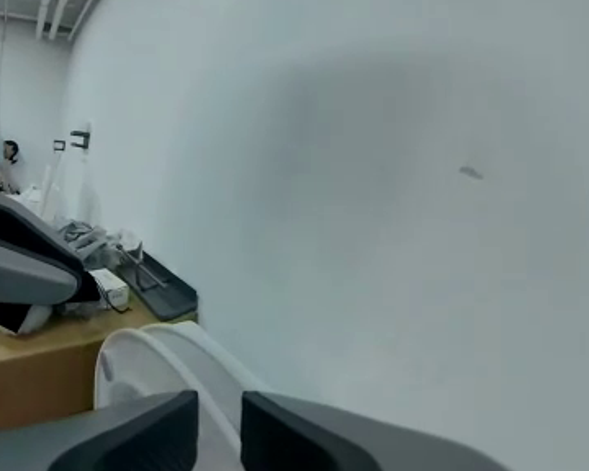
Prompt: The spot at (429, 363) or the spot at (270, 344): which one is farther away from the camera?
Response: spot at (270, 344)

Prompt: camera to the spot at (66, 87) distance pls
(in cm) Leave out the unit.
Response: 195.0

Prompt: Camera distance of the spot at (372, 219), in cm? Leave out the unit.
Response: 33.4

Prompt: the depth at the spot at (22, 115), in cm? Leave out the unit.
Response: 171.1

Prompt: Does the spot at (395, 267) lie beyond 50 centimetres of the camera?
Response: nope

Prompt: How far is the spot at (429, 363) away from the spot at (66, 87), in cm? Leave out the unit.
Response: 379.2

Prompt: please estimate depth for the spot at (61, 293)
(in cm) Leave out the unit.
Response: 9.5

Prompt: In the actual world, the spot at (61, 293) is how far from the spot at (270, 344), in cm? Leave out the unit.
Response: 35.9

